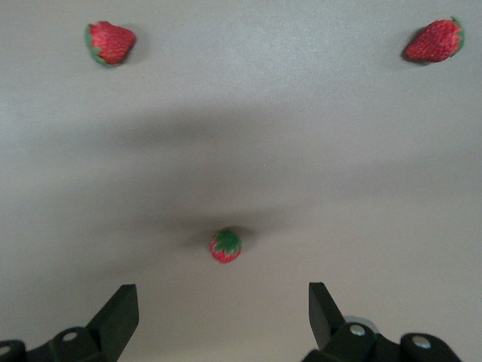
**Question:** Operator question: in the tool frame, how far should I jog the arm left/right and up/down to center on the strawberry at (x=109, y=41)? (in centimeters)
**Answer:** 9.0 cm to the left / 15.9 cm up

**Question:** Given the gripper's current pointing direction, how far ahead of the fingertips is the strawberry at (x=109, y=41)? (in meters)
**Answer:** 0.075 m

